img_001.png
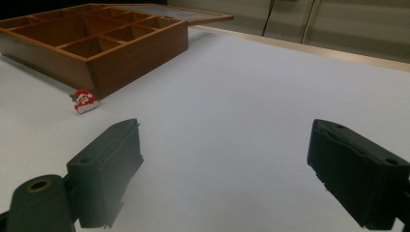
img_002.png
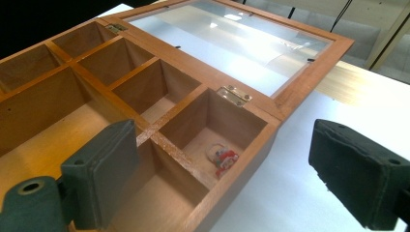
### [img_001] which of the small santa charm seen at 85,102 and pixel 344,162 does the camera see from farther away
The small santa charm seen at 85,102.

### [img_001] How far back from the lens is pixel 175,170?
Roughly 178 mm.

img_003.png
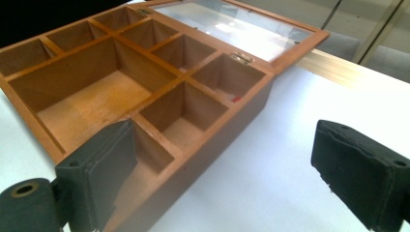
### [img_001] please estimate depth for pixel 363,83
Roughly 289 mm.

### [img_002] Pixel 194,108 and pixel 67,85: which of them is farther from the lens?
Pixel 67,85.

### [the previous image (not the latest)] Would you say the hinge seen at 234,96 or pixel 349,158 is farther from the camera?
The hinge seen at 234,96.

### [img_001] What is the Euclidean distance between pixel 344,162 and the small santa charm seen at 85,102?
Roughly 246 mm.

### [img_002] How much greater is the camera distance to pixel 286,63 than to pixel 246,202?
Roughly 77 mm.

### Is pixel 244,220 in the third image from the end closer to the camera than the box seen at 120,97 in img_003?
Yes.

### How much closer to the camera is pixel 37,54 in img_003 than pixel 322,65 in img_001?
70 mm.

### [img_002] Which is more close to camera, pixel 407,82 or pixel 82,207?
Pixel 82,207.

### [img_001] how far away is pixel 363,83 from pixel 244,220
Roughly 266 mm.

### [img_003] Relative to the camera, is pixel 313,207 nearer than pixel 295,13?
Yes.

